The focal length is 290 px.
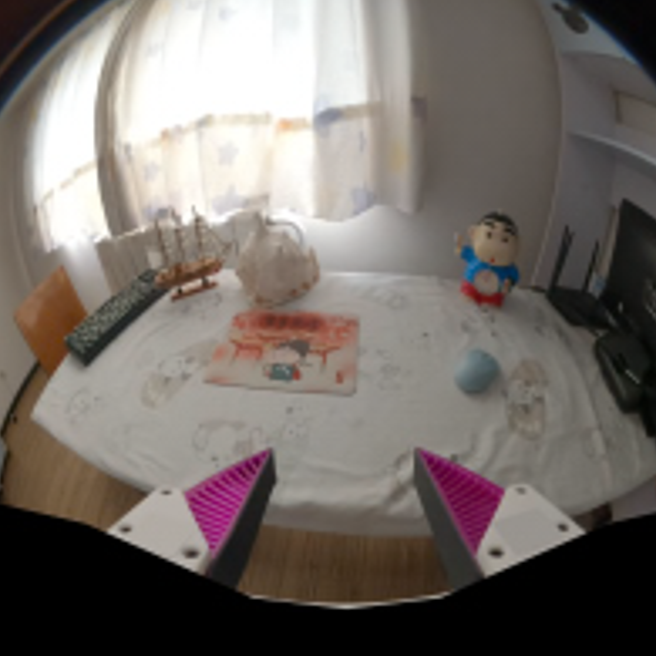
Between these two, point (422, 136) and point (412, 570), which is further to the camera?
point (412, 570)

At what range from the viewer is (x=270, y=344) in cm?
53.7

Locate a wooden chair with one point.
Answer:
[52, 314]

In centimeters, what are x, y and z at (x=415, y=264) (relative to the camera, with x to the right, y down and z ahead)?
(29.0, -21.7, 94.2)

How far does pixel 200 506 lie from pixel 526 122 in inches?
41.33

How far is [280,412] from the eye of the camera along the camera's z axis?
16.61 inches

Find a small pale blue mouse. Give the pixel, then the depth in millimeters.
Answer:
(476,371), 422 millimeters

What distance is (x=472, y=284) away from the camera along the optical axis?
0.610m

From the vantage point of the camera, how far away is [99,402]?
41.6 cm

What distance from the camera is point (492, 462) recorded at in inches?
13.06

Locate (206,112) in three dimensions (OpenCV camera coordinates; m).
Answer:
(-0.362, -0.626, 0.617)

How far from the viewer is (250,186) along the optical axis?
85.1 centimetres

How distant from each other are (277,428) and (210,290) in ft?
1.448

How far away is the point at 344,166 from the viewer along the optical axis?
2.200 feet

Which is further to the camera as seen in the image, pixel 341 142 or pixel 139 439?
pixel 341 142

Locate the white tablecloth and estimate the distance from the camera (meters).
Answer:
(375,422), 0.404 meters

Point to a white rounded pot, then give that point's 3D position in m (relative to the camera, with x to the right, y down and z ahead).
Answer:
(274, 257), at (-0.110, -0.143, 0.578)

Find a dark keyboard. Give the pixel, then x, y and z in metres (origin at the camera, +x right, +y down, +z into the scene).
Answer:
[112, 321], at (-0.509, -0.023, 0.553)

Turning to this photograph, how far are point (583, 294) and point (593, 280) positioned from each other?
207 millimetres

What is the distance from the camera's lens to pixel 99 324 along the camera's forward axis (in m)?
0.545

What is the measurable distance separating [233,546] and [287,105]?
34.44 inches

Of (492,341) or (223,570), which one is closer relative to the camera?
(223,570)
